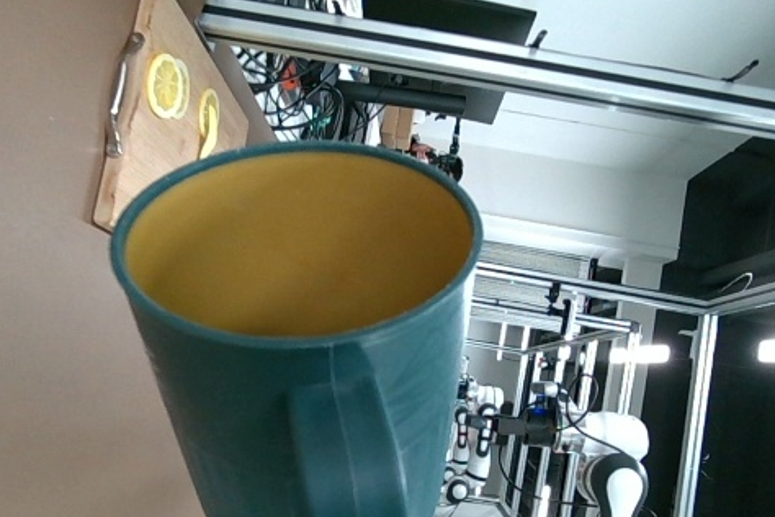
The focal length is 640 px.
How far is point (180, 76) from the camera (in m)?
0.636
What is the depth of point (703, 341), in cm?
180.1
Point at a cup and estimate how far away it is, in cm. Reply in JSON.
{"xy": [295, 277], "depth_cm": 18.2}
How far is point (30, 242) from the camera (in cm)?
48.0
